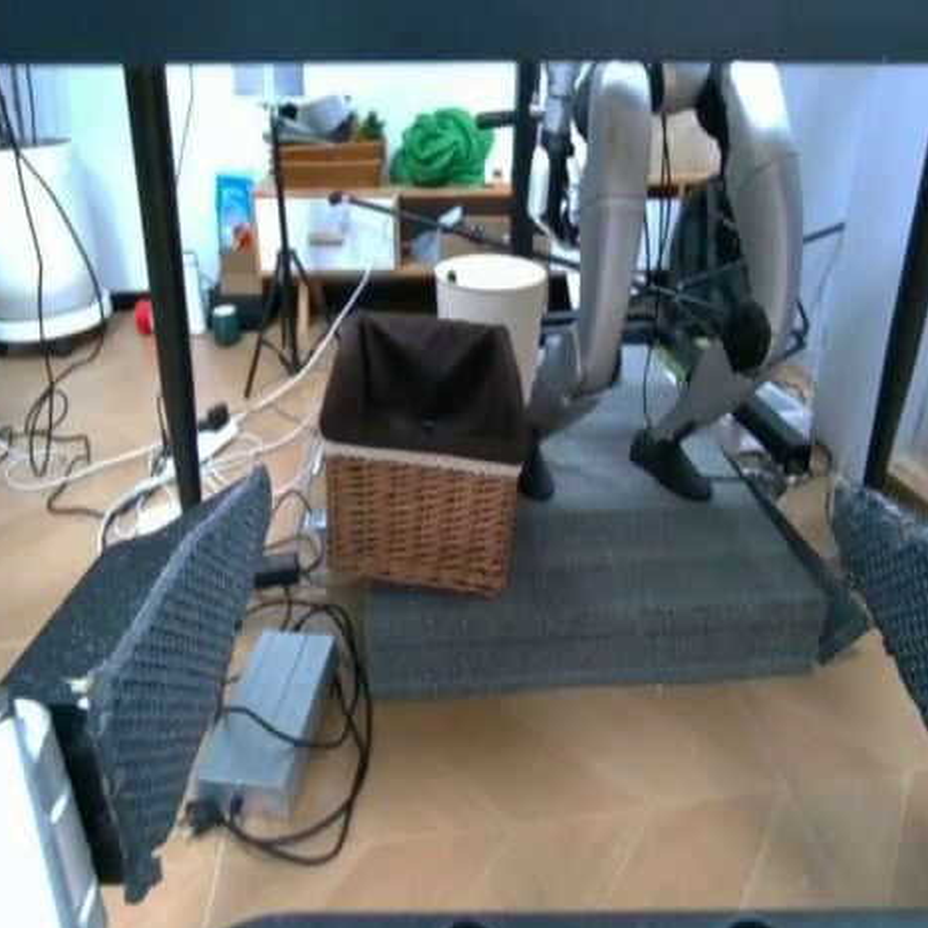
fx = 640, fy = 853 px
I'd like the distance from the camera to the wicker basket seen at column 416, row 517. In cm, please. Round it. About 101cm.
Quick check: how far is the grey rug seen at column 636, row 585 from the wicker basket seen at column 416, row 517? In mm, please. Around 388mm.
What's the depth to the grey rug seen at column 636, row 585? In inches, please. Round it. Close to 43in.
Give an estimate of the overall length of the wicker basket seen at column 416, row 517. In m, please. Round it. That's around 0.29m.
